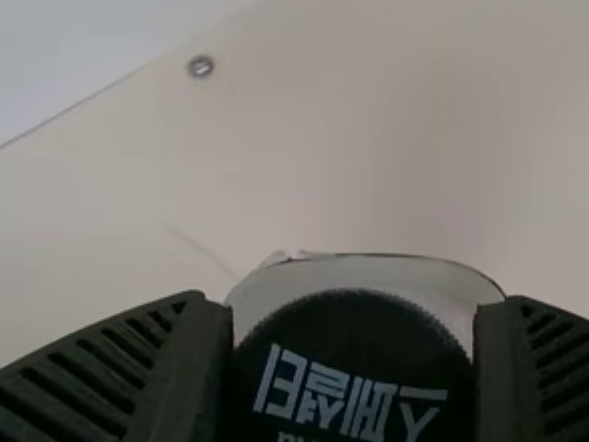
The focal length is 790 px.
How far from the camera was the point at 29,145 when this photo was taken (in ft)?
1.46

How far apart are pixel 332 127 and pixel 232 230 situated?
0.253 ft

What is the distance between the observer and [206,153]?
1.410ft

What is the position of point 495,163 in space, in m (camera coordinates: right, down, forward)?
(0.107, -0.030, 0.407)

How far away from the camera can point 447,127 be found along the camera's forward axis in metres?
0.42

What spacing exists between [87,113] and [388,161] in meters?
0.17

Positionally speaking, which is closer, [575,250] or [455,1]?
[575,250]

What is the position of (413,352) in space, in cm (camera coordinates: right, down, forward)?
(1.7, 1.9, 11.1)

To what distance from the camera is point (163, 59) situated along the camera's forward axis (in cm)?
45.5

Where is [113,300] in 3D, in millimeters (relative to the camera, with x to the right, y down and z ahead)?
(-88, 40, 406)

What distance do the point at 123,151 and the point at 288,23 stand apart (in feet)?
0.38

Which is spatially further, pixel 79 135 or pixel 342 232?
pixel 79 135

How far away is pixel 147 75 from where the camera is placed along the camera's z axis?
1.483ft

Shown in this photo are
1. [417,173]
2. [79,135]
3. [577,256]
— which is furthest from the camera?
[79,135]

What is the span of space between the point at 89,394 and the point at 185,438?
0.61 inches

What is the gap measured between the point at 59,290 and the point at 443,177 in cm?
20.3

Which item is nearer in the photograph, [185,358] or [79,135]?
[185,358]

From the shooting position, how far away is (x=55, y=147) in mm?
442

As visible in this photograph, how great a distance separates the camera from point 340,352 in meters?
0.11

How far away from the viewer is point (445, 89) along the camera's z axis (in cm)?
42.7

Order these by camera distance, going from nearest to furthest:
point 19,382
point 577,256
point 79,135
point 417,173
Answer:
point 19,382, point 577,256, point 417,173, point 79,135

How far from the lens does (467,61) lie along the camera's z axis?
43.2 centimetres

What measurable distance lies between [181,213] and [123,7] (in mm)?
108
